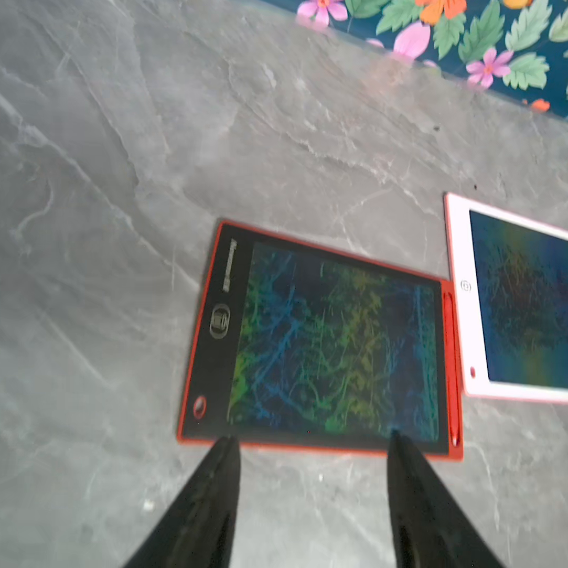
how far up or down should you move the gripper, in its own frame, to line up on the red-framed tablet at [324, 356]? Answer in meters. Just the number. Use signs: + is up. -0.097
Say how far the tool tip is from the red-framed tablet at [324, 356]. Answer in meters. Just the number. 0.172
